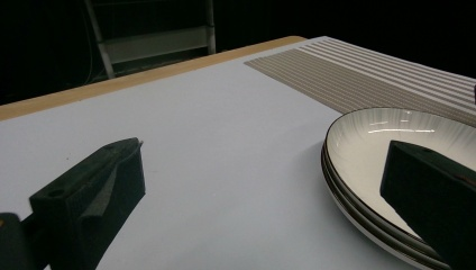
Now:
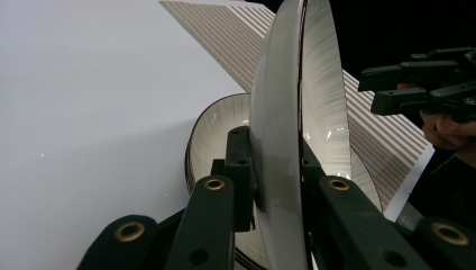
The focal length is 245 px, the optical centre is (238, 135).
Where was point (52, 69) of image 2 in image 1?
[195, 132]
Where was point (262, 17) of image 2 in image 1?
[330, 47]
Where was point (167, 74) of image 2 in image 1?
[273, 116]
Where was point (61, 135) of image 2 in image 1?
[219, 178]
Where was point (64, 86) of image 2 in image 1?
[207, 142]
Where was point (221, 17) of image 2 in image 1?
[295, 58]
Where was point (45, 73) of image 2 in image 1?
[192, 137]
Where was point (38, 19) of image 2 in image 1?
[175, 101]
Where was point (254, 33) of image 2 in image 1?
[328, 62]
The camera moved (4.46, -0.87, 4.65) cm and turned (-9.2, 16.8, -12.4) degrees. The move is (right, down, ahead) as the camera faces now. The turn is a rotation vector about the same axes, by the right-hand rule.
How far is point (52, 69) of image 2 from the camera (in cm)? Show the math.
Match in image 1: (195, 132)
Lens distortion: small
Corrected for the turn = (195, 132) rotated by (9.2, -16.8, 12.4) degrees = (120, 71)
Disparity in x = 120 - 52 = 68 px
Pixels from centre = 120 - 238 = -118 px
Depth = (focal length * move right - pixels from centre * move ahead) / disparity = (245 * 4.46 - (-118) * 4.65) / 68 = (1092.7 - (-548.7)) / 68 = 1641.4 / 68 = 24.1 cm
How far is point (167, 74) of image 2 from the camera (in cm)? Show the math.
Match in image 1: (273, 116)
Lens distortion: small
Corrected for the turn = (273, 116) rotated by (9.2, -16.8, 12.4) degrees = (209, 76)
Disparity in x = 209 - 167 = 42 px
Pixels from centre = 209 - 238 = -29 px
Depth = (focal length * move right - pixels from centre * move ahead) / disparity = (245 * 4.46 - (-29) * 4.65) / 42 = (1092.7 - (-134.85)) / 42 = 1227.55 / 42 = 29.2 cm
